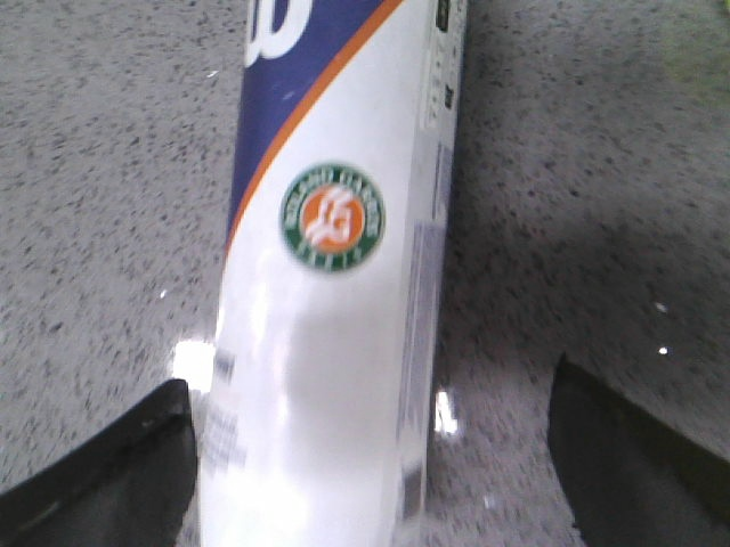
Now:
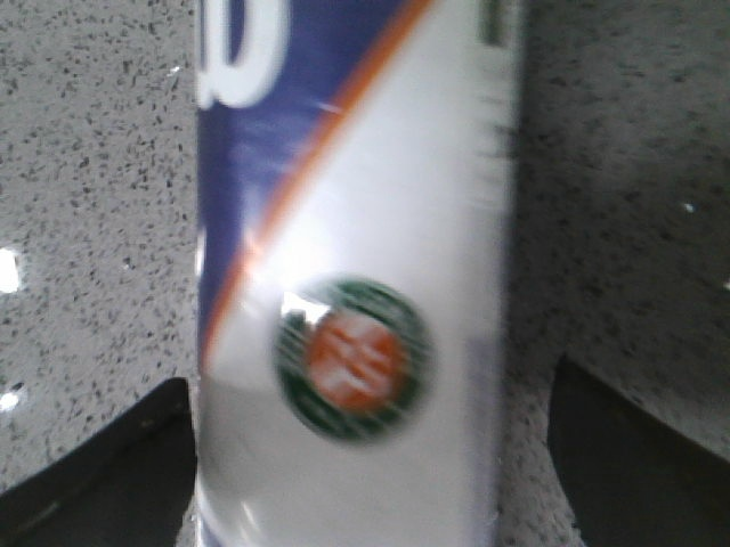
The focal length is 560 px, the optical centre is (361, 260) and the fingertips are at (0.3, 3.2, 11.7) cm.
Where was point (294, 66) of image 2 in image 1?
[319, 32]
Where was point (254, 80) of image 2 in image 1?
[288, 39]
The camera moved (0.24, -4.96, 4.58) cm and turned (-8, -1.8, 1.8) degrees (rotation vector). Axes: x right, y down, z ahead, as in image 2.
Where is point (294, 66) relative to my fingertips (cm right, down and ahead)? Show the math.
Match in image 1: (319, 32)
Lens distortion: small
With the camera's turn undone = (319, 32) rotated by (8, 1.8, -1.8) degrees = (325, -63)
Disparity in y = -63 − 66 = -129 px
Pixels from centre = -63 − 260 = -323 px
Depth = (focal length × move down − pixels from centre × move ahead) ÷ disparity = (560 × (-4.96) − (-323) × 4.58) ÷ (-129) = (-2777.6 − (-1479.34)) ÷ (-129) = -1298.26 ÷ (-129) = 10.1 cm
Right of the camera = (x − centre x) × depth ÷ focal length = (294 − 361) × 10.1 ÷ 560 = -1.2 cm
Down from the camera = (y − centre y) × depth ÷ focal length = (66 − 260) × 10.1 ÷ 560 = -3.5 cm
Offset = (right, down, depth) − fingertips = (-1.2, -3.5, 10.1) − (0.3, 3.2, 11.7) = (-1.5, -6.7, -1.6) cm
Would the fingertips close on that exact spot? no
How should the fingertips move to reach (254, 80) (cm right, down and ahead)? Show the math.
Match in image 1: (288, 39)
Lens distortion: small
With the camera's turn undone = (288, 39) rotated by (8, 1.8, -1.8) degrees = (293, -54)
Disparity in y = -54 − 80 = -134 px
Pixels from centre = -54 − 260 = -314 px
Depth = (focal length × move down − pixels from centre × move ahead) ÷ disparity = (560 × (-4.96) − (-314) × 4.58) ÷ (-134) = (-2777.6 − (-1438.12)) ÷ (-134) = -1339.48 ÷ (-134) = 10.0 cm
Right of the camera = (x − centre x) × depth ÷ focal length = (254 − 361) × 10.0 ÷ 560 = -1.9 cm
Down from the camera = (y − centre y) × depth ÷ focal length = (80 − 260) × 10.0 ÷ 560 = -3.2 cm
Offset = (right, down, depth) − fingertips = (-1.9, -3.2, 10.0) − (0.3, 3.2, 11.7) = (-2.2, -6.4, -1.7) cm
Would the fingertips close on that exact spot? no
